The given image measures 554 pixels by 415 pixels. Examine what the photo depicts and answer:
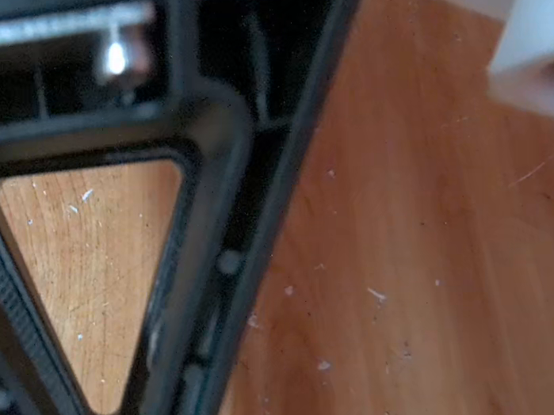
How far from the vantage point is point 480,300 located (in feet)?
0.757

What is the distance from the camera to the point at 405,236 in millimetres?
231

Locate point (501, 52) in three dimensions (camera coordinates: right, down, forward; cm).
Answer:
(3.0, -2.0, 9.8)

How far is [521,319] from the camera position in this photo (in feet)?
0.764

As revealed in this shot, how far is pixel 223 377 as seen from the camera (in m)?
0.075

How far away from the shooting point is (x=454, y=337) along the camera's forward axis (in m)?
0.222

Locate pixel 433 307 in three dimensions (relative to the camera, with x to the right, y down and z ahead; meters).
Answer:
(0.052, 0.036, 0.224)

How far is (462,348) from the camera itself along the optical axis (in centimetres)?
22.1

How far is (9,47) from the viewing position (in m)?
0.052

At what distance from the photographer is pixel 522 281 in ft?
0.785

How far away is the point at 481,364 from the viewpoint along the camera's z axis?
0.724 feet

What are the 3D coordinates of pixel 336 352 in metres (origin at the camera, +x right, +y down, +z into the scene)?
(0.019, 0.049, 0.205)

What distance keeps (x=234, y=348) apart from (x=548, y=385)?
0.604 ft
